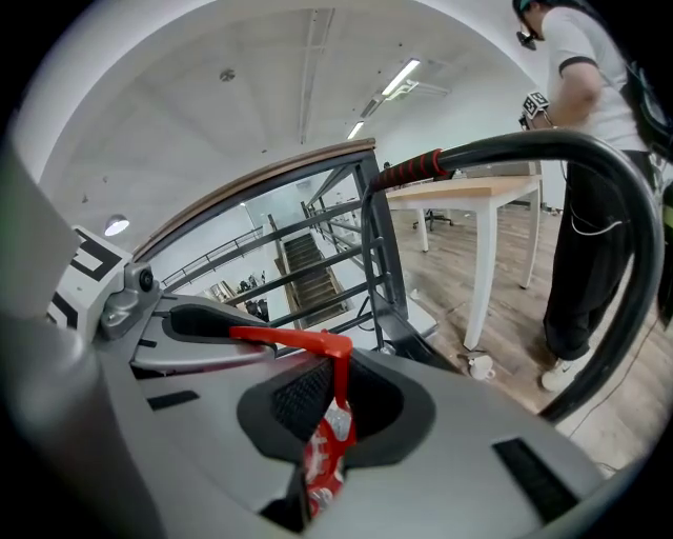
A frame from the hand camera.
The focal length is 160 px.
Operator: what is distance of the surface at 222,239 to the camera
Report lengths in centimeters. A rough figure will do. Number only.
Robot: 550
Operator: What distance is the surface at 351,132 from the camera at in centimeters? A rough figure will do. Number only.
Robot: 397
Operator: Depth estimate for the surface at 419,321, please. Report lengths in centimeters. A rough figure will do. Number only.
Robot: 83
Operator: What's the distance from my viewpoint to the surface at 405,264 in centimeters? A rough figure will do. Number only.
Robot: 164
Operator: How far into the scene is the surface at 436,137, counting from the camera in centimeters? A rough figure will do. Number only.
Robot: 299
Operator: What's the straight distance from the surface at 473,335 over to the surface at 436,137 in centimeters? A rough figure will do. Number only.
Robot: 485
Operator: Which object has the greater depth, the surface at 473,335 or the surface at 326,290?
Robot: surface at 326,290
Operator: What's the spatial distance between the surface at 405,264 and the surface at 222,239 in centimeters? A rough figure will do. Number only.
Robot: 681
